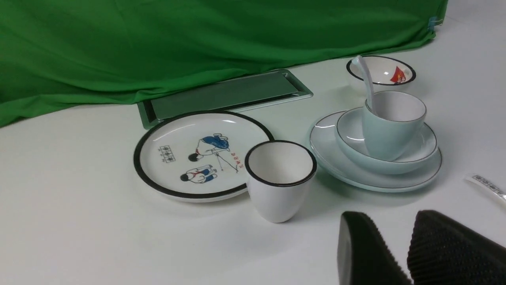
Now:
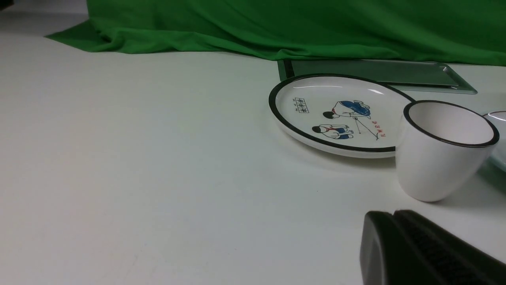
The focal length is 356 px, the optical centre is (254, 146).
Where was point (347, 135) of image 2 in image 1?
[211, 176]
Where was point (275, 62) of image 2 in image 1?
[135, 105]
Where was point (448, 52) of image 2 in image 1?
[286, 59]
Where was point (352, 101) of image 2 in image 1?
[212, 135]
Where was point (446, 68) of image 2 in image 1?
[287, 74]
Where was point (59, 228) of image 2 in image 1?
out of view
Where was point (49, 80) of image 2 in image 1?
out of view
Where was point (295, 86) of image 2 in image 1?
[155, 139]
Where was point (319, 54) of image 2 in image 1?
[175, 88]
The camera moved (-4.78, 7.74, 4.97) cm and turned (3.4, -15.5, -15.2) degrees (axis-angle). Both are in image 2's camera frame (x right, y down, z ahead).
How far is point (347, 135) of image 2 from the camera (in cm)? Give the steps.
Same point in image 1: (211, 176)
Lens distortion: small
Without the rotation = (211, 176) rotated by (-3.4, 15.5, 15.2) degrees = (298, 198)
Parallax in y = 198 - 135 = 63 px
Pixels from centre = 198 - 146 = 52 px
Depth = (focal length × move down - pixels from centre × move ahead) / parallax = (356 × 7.74 - 52 × 4.97) / 63 = (2755.44 - 258.44) / 63 = 2497 / 63 = 39.6 cm
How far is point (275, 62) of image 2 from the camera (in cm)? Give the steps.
Same point in image 1: (135, 105)
Lens distortion: small
Without the rotation = (135, 105) rotated by (-3.4, 15.5, 15.2) degrees = (246, 112)
Parallax in y = 112 - 62 = 50 px
Pixels from centre = 112 - 146 = -34 px
Depth = (focal length × move down - pixels from centre × move ahead) / parallax = (356 × 7.74 - (-34) × 4.97) / 50 = (2755.44 - (-168.98)) / 50 = 2924.42 / 50 = 58.5 cm
